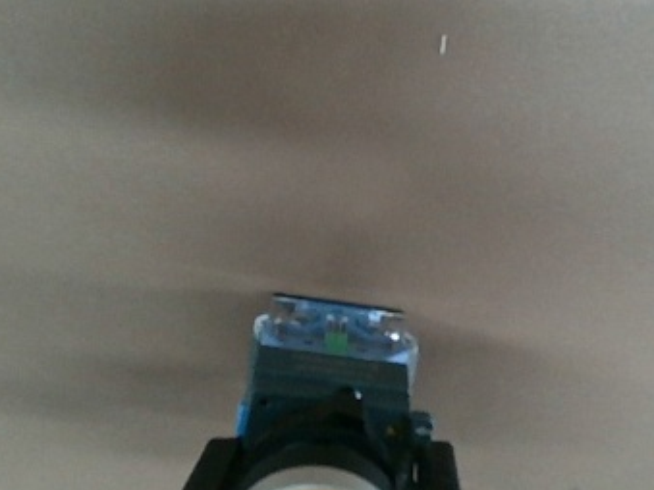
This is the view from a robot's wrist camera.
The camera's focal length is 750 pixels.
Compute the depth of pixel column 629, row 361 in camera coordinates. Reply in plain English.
Along the camera's viewing axis, pixel column 629, row 361 is 184 mm out.
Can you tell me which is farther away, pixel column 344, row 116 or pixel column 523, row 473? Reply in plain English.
Measured from the camera, the farther of pixel column 344, row 116 and pixel column 523, row 473 is pixel column 523, row 473.
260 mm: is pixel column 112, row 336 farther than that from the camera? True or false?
false
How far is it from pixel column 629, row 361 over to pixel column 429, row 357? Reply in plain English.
A straight line from pixel column 629, row 361 to pixel column 429, row 357 would be 51 mm long.
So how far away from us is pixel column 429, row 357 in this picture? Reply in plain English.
Pixel column 429, row 357 appears at a camera distance of 186 mm.
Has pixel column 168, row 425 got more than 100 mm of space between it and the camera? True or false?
true
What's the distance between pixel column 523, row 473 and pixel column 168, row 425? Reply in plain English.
The segment joining pixel column 523, row 473 and pixel column 168, row 425 has a length of 94 mm.
